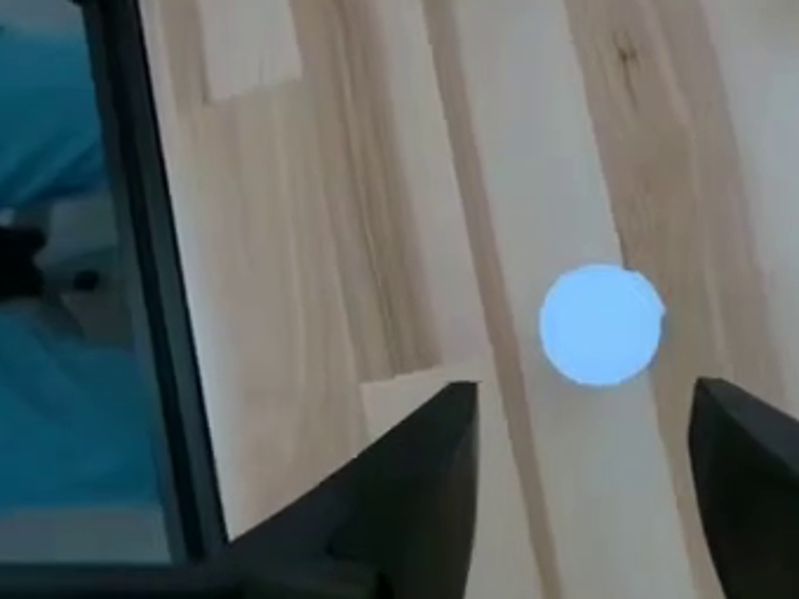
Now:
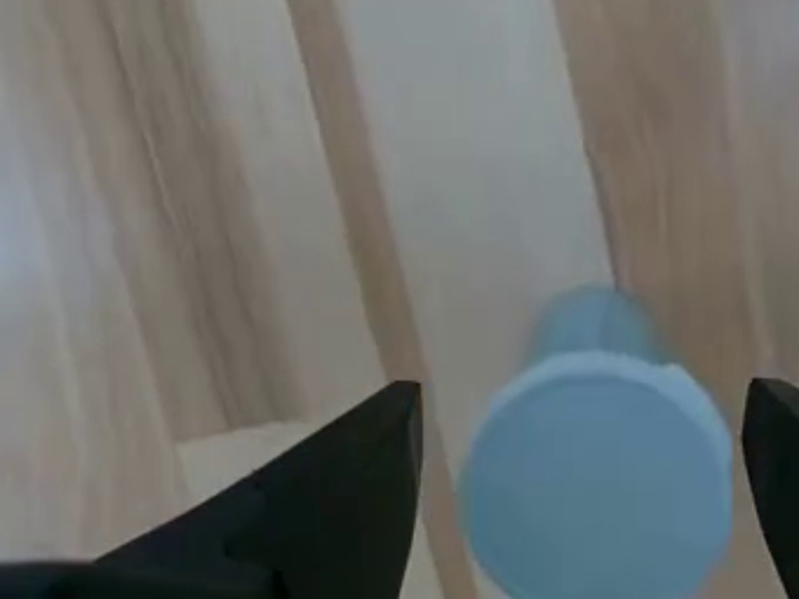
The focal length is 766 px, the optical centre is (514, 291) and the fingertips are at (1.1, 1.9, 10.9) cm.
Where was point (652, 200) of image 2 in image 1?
[649, 237]
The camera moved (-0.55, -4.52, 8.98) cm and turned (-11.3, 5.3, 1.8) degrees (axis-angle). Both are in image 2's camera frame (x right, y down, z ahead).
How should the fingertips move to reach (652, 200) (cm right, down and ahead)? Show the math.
In image 1: (649, 237)
Lens distortion: small
Corrected for the turn = (649, 237) rotated by (11.3, -5.3, -1.8) degrees = (576, 79)
Disparity in y = 79 - 200 = -121 px
Pixels from centre = 79 - 291 = -212 px
Depth = (focal length * move down - pixels from centre * move ahead) / disparity = (766 * (-4.52) - (-212) * 8.98) / (-121) = (-3462.32 - (-1903.76)) / (-121) = -1558.56 / (-121) = 12.9 cm
Right of the camera = (x - centre x) * depth / focal length = (652 - 514) * 12.9 / 766 = 2.3 cm
Down from the camera = (y - centre y) * depth / focal length = (200 - 291) * 12.9 / 766 = -1.5 cm
From the fingertips = (right, down, depth) - fingertips = (2.3, -1.5, 12.9) - (1.1, 1.9, 10.9) = (1.2, -3.4, 2.0) cm
Is that point where the fingertips would close? no
